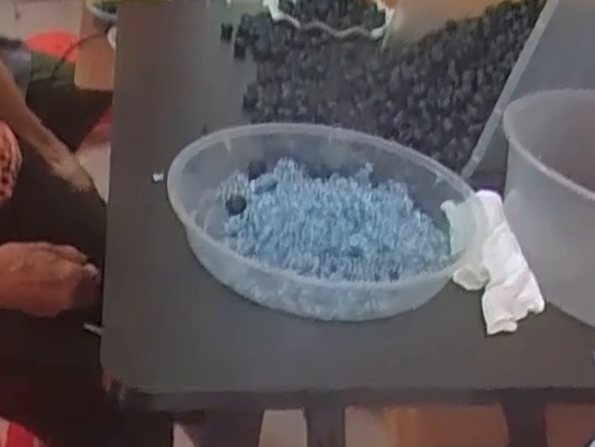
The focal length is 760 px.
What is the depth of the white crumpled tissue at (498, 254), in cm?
54.5
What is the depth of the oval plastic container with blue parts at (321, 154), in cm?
58.9
